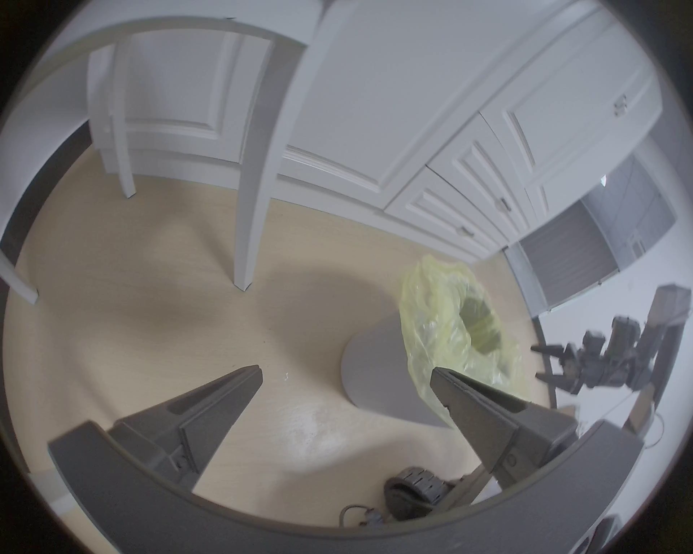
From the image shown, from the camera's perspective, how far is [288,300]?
36.4 centimetres

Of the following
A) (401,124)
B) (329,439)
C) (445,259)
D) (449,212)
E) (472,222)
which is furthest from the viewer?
(445,259)

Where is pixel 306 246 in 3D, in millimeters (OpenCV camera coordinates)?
(-97, -78, 449)

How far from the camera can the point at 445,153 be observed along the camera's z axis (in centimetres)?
37.2

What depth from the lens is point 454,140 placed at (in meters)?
0.339

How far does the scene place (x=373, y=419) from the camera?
330 millimetres

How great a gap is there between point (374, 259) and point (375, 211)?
0.150 meters

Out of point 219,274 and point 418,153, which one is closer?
point 219,274

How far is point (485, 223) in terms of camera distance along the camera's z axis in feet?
2.083

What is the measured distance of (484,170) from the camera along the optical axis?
0.407 metres

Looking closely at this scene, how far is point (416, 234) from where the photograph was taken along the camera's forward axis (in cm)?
68.7

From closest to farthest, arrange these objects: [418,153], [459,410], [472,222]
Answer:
[459,410], [418,153], [472,222]

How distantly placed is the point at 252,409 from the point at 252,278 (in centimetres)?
22.6

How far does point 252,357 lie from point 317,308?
0.528 ft

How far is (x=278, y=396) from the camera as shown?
27.2 centimetres

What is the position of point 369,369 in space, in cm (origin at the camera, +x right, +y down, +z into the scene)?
(3.5, 14.0, 26.8)

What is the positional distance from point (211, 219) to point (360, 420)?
52.7 cm

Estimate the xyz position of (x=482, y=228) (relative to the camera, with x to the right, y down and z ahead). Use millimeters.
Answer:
(566, -208, 660)

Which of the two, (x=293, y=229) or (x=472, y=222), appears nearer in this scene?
(x=293, y=229)

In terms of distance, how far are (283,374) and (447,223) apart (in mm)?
694

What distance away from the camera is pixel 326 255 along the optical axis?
0.467 metres

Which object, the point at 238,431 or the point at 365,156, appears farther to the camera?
the point at 365,156

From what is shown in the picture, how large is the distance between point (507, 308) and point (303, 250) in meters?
1.475
